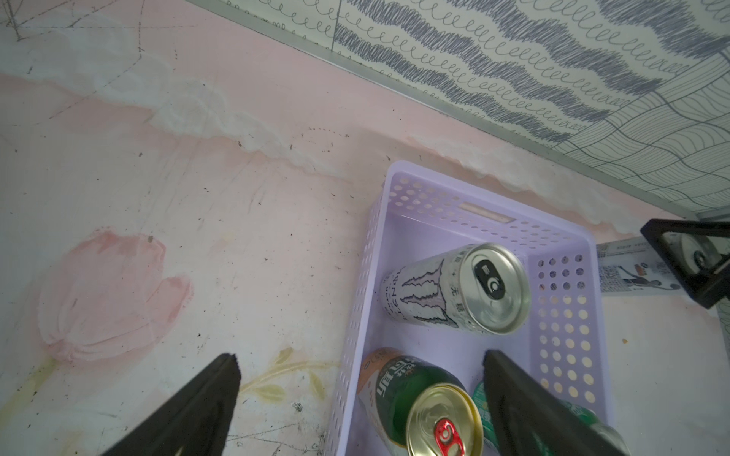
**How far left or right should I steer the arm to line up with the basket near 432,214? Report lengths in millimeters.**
88 mm to the right, roughly.

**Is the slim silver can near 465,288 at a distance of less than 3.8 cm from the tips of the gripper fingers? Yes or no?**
no

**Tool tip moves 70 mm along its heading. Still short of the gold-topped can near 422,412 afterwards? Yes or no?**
no

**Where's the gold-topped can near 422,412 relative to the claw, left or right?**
Easy: right.

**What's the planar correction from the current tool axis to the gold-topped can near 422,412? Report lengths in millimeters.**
Move the gripper 40 mm to the right and 88 mm down.

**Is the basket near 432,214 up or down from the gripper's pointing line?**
In the gripper frame, pointing straight at the basket near 432,214 requires the gripper to move down.

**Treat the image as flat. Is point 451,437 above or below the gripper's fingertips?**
In the image, point 451,437 is below the gripper's fingertips.

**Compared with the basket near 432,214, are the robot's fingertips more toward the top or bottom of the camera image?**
The robot's fingertips are nearer the bottom of the camera image than the basket near 432,214.

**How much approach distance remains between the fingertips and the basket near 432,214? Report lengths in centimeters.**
22.0 cm forward.

